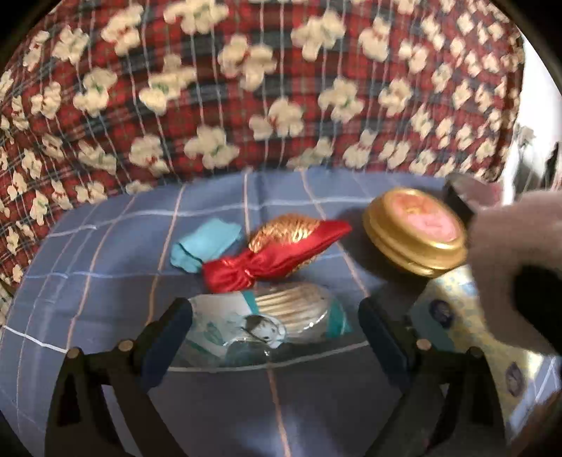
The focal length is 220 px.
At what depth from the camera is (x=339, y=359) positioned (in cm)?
12.7

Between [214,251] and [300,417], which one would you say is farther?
[214,251]

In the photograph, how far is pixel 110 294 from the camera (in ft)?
0.51

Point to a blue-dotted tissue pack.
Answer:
(467, 316)

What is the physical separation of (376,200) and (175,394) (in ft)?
0.78

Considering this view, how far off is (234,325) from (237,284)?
0.05 metres

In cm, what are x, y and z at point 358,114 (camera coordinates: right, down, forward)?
(13.1, -19.9, 27.9)

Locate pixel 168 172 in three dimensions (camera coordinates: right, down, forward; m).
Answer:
(-0.162, -0.104, 0.286)

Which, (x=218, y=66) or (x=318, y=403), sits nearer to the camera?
(x=318, y=403)

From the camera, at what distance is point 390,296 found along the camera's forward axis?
0.17m

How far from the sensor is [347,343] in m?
0.14

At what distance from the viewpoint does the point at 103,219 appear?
242mm

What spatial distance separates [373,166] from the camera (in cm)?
36.6

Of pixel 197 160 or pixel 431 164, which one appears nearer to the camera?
pixel 197 160

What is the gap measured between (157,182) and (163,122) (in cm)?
10.2

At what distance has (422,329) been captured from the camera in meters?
0.12

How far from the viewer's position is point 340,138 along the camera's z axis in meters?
0.31

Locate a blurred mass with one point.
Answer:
(509,239)

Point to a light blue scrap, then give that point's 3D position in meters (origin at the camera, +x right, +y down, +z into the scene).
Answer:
[204, 243], at (-0.062, 0.002, 0.183)

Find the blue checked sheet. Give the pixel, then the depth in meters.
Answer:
(105, 281), 0.165 meters

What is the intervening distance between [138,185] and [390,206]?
14.02 inches
